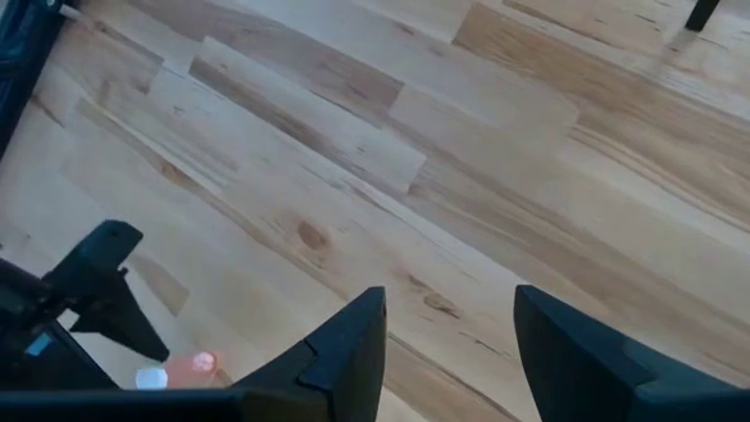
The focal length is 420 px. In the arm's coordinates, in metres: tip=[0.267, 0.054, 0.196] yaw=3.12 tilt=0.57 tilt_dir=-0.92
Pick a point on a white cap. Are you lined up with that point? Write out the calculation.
White cap: pixel (150, 376)
Where the gripper would land: (538, 278)
Offset right in the image ≈ -0.291 m
Offset up in the image ≈ -0.079 m
Image right, in the arm's axes = (cos(yaw), sin(yaw)) = (cos(3.12), sin(3.12)) = (-1.000, 0.022)
Image up, in the arm's axes = (-sin(yaw), cos(yaw)) = (-0.022, -1.000)
Move = offset right × image right + offset up × image up = -0.291 × (-1.000, 0.022) + (-0.079) × (-0.022, -1.000) = (0.293, 0.073) m
Target = tip + move = (0.267, 0.054) + (0.293, 0.073) = (0.560, 0.127) m
Distance to move = √(0.293² + 0.073²) = 0.302 m
Lined up (within 0.02 m)? 0.302 ≥ 0.02, so no
